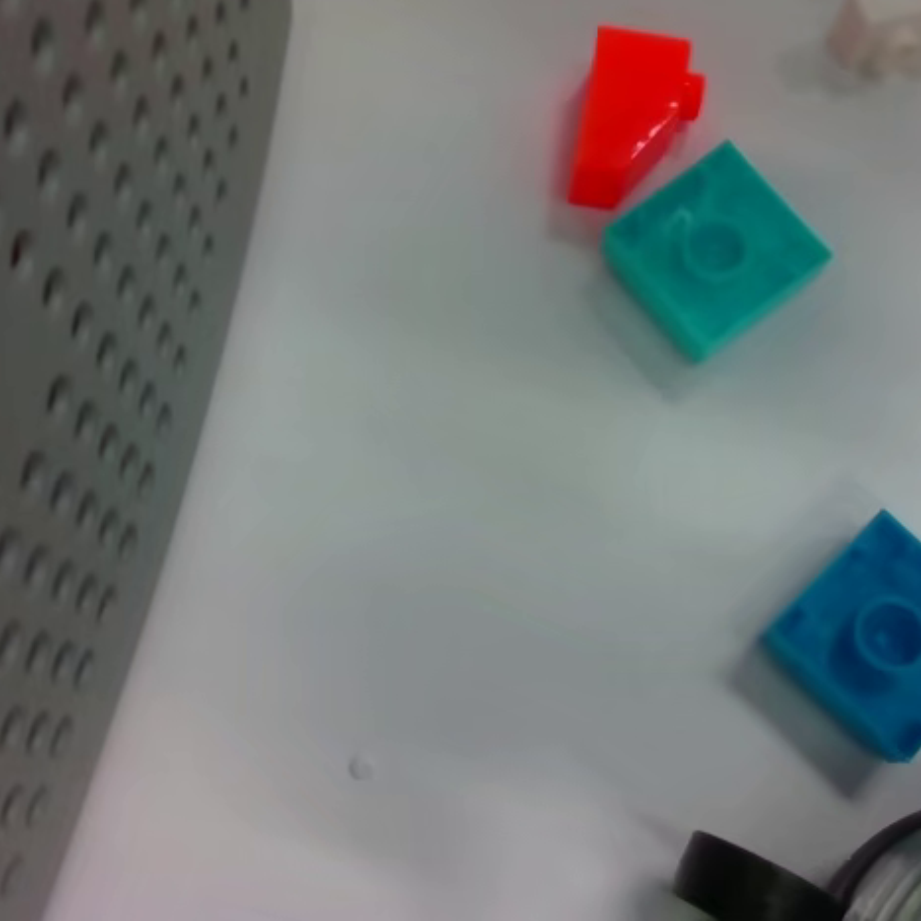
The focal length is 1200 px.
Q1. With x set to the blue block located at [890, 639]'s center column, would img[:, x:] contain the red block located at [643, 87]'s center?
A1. no

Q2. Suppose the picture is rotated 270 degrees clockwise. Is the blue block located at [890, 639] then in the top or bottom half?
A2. top

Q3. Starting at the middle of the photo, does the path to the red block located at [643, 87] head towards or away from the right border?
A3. towards

